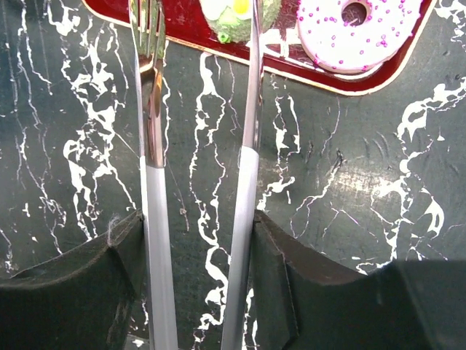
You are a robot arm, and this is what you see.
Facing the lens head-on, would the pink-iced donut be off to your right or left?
left
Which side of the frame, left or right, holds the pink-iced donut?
right
